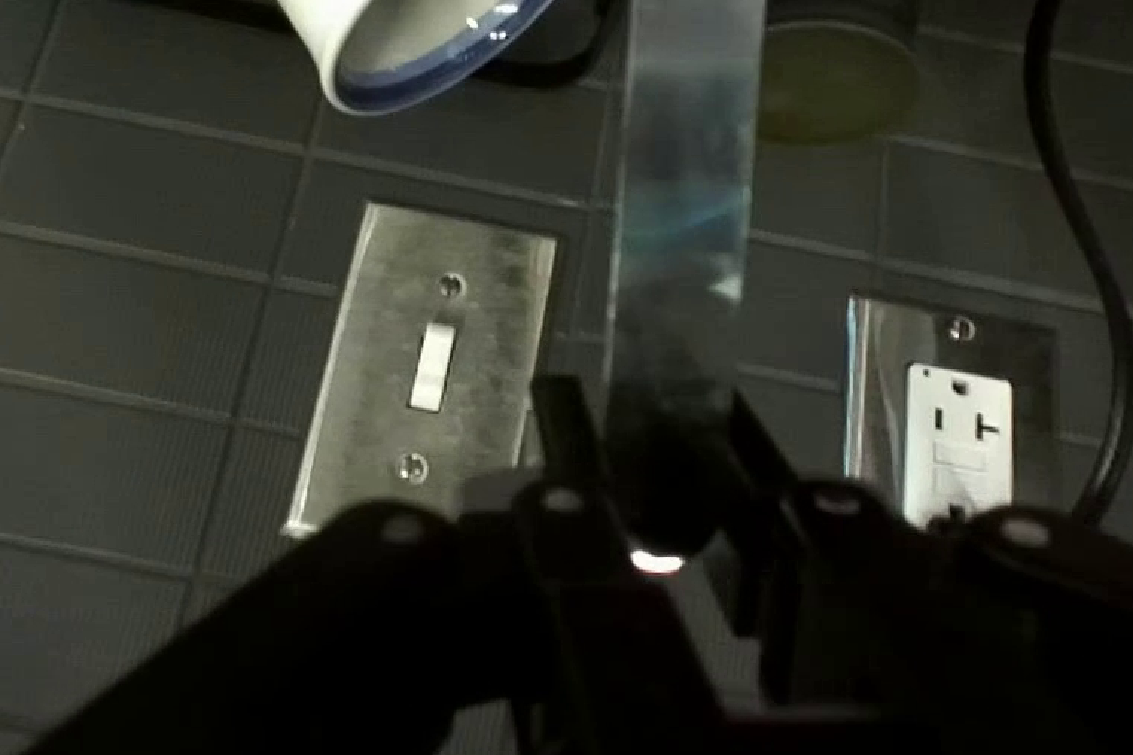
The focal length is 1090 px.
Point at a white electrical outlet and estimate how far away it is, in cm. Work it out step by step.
Location: (959, 417)
Endpoints: (905, 443), (1012, 448)
Size in pixels = √((1012 - 905)² + (448 - 443)²) = 107 px
Actual size ≈ 3.4 cm
Depth = focal length × actual size / size in pixels = 1090 × 3.4 / 107 = 34.6 cm
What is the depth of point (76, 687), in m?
0.313
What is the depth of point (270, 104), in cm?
37.5
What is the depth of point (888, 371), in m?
0.356
